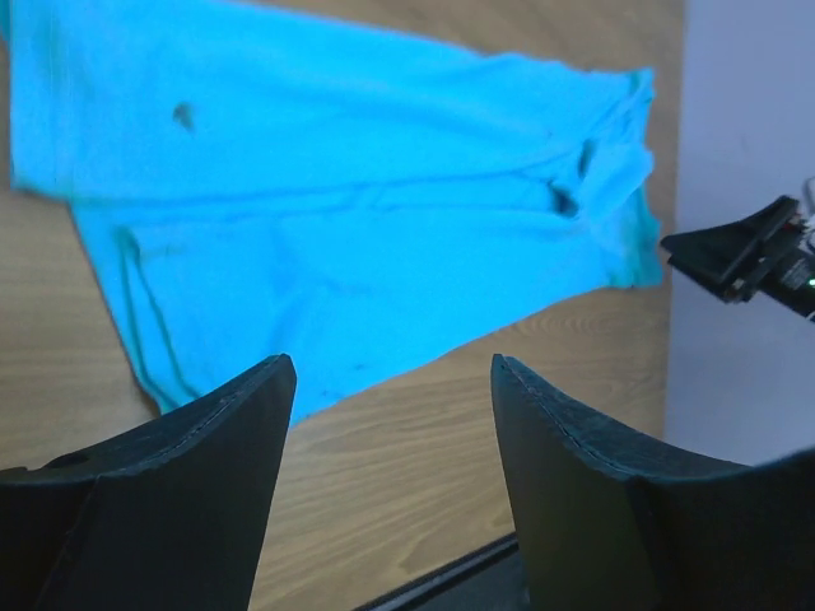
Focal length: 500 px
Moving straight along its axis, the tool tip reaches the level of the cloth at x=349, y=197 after 15.4 cm.
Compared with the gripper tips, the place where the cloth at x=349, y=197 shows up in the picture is higher.
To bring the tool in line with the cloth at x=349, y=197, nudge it left.
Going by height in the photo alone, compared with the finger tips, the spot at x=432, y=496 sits lower.
